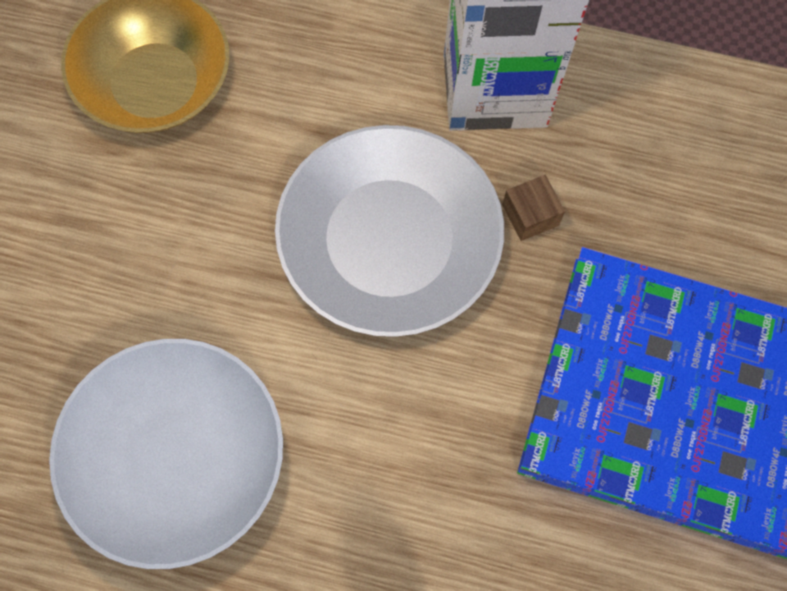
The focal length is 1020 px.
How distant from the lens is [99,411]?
702mm

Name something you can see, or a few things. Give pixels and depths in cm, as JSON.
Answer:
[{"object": "plate", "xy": [389, 231], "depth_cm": 76.4}, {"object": "block", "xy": [533, 208], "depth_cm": 74.8}]

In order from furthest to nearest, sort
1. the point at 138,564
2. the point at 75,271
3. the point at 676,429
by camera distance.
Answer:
the point at 75,271 > the point at 676,429 > the point at 138,564

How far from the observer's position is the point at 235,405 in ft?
2.330

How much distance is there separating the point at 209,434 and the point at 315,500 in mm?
87

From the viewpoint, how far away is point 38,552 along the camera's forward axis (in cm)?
68.6

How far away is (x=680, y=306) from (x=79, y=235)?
0.443 meters

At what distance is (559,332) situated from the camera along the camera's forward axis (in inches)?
28.32

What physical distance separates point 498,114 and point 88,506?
1.338ft

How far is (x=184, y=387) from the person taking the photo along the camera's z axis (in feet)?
2.353

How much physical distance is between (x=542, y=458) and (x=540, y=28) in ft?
0.938

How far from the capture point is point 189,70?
31.79 inches

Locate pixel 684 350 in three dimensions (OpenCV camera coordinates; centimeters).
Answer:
(20.4, 3.9, 71.6)

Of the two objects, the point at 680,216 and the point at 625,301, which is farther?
the point at 680,216

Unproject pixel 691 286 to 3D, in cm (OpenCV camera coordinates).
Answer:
(21.4, -0.6, 73.3)

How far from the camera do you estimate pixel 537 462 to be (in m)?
0.688

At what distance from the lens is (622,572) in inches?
27.10

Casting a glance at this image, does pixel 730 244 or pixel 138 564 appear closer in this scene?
pixel 138 564
